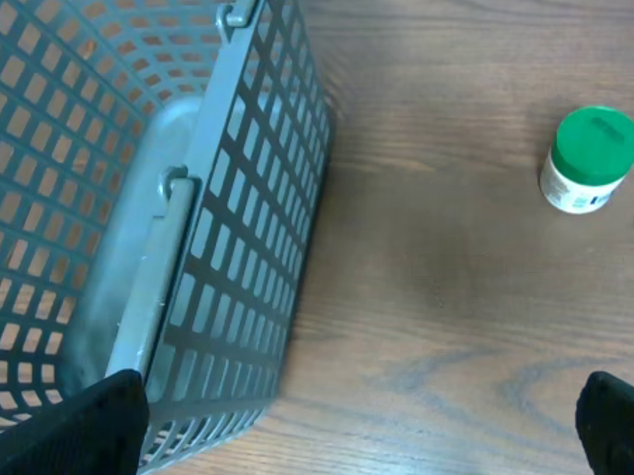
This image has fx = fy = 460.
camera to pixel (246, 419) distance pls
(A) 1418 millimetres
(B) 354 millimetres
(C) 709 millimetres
B
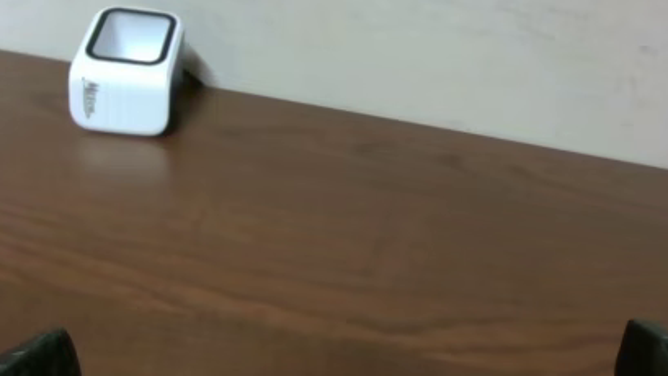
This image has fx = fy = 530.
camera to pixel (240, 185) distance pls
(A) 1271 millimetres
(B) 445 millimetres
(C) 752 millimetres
B
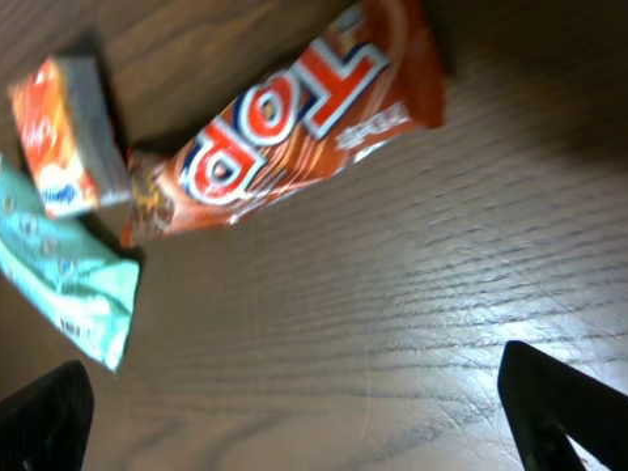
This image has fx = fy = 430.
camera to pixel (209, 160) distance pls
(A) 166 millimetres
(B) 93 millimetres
A
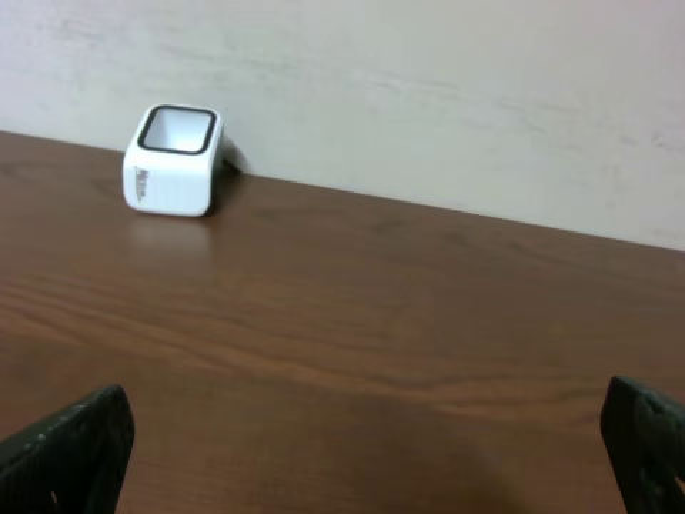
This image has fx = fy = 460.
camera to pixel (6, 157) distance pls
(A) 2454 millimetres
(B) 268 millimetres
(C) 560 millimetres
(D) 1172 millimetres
C
